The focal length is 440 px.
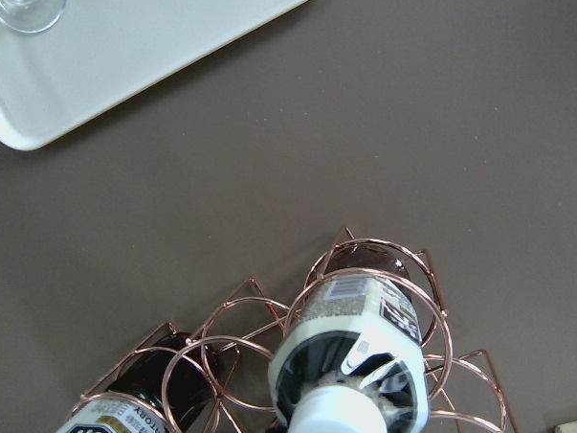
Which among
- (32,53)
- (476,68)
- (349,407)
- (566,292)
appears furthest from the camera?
(32,53)

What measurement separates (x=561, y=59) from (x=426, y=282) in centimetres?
18.0

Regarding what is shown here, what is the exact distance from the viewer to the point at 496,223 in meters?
0.323

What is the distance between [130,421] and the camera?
264 mm

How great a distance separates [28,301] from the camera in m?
0.406

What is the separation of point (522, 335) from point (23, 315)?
43.0 cm

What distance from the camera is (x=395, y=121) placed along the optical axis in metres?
0.318

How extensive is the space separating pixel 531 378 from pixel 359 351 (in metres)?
0.239

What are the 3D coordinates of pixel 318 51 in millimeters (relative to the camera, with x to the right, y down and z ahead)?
(21, -119, 316)

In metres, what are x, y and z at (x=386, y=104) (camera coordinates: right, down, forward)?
(0.070, -0.080, 0.317)

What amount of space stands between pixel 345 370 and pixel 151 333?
258 mm

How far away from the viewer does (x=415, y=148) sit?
32.0 cm

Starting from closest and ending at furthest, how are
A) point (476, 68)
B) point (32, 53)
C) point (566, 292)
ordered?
point (476, 68), point (566, 292), point (32, 53)

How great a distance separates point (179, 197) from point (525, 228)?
0.870 feet

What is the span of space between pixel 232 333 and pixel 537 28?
323 millimetres

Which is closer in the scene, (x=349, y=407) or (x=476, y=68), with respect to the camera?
(x=349, y=407)

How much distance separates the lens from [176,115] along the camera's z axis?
1.128 feet

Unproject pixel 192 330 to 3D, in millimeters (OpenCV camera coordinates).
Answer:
(-82, 98, 384)

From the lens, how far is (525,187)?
31.4 centimetres

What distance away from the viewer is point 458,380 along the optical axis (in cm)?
35.5

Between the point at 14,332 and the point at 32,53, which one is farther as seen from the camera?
the point at 14,332

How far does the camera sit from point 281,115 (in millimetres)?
330
